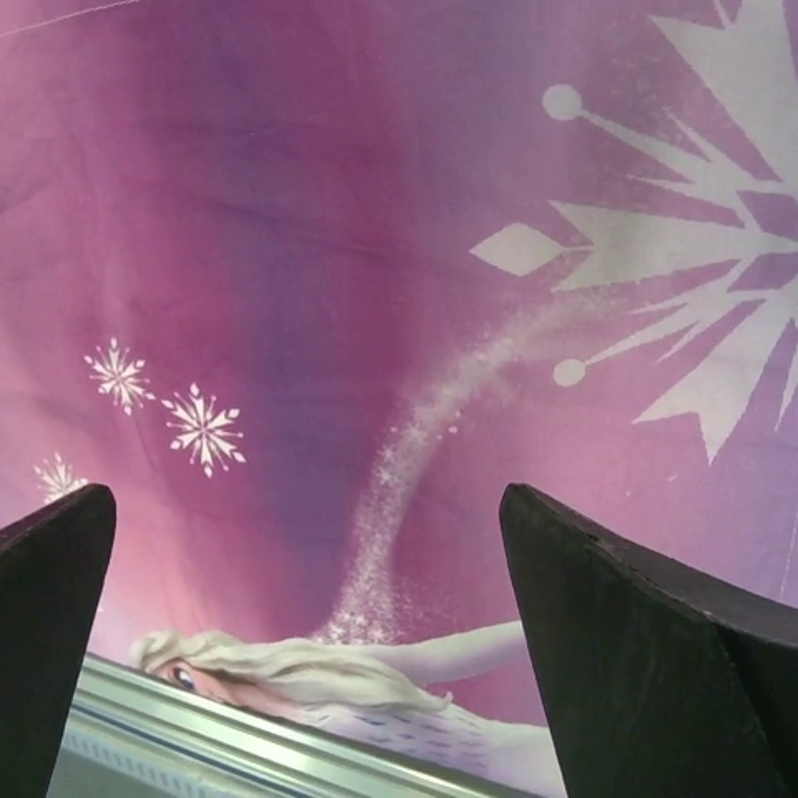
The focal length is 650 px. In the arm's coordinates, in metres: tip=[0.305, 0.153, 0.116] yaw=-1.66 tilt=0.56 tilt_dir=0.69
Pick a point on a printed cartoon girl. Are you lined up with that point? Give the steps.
Printed cartoon girl: pixel (361, 694)
Going straight down, the gripper lands at: (420, 346)
Error right in the image ≈ -0.016 m
Error up in the image ≈ -0.200 m
Image right, in the arm's axes = (cos(yaw), sin(yaw)) = (cos(-1.66), sin(-1.66)) = (-0.089, -0.996)
Image up, in the arm's axes = (-sin(yaw), cos(yaw)) = (0.996, -0.089)
Move = error right × image right + error up × image up = -0.016 × (-0.089, -0.996) + (-0.200) × (0.996, -0.089) = (-0.198, 0.034) m
Target = tip + move = (0.305, 0.153) + (-0.198, 0.034) = (0.107, 0.187) m
Length of the move = √((-0.198)² + 0.034²) = 0.201 m
Lined up (within 0.02 m)? 0.201 ≥ 0.02, so no
